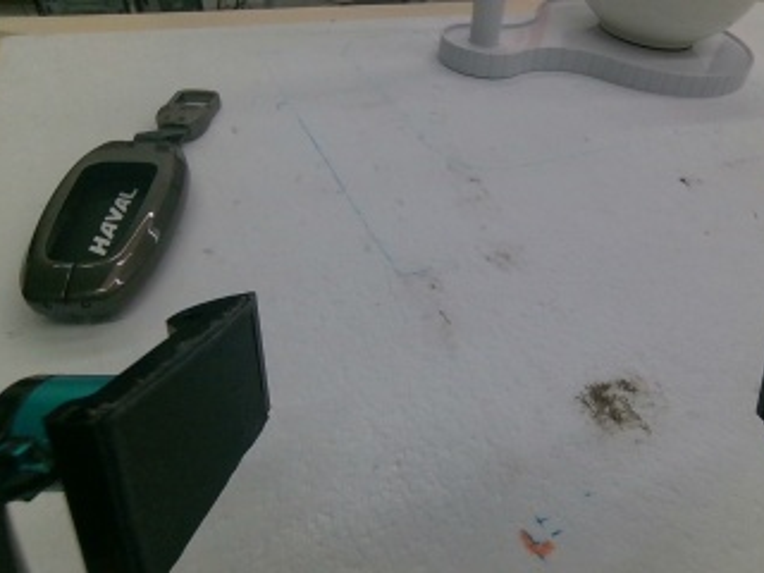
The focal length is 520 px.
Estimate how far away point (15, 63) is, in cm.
27.4
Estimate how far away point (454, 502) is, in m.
0.14
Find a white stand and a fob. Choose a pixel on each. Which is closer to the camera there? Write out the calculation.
White stand: pixel (557, 41), depth ≈ 35.9 cm
Fob: pixel (111, 213), depth ≈ 18.1 cm
Compare the depths: 18.1 < 35.9
Closer to the camera: fob
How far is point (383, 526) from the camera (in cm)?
13.1
